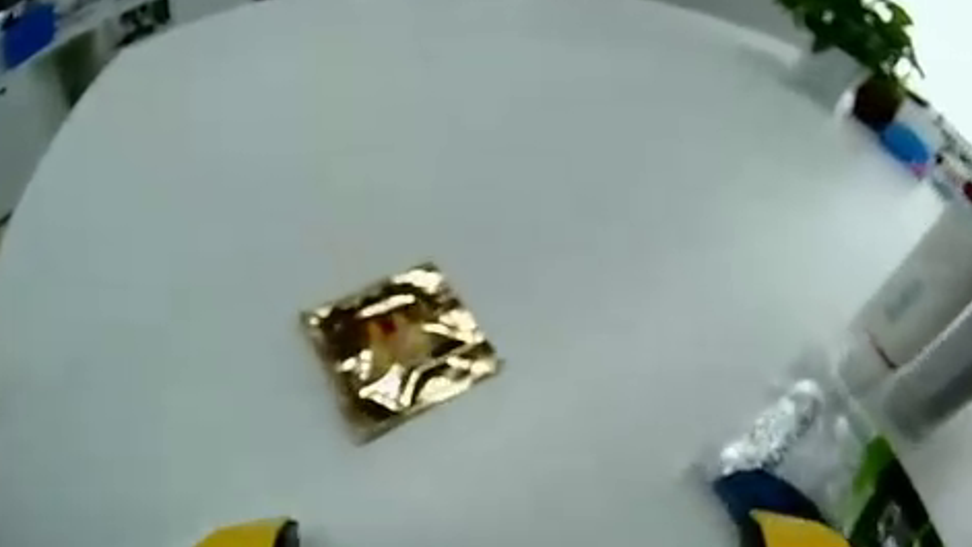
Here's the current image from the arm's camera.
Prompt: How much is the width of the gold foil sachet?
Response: 6.1 centimetres

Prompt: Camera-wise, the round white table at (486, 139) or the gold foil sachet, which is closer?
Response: the gold foil sachet

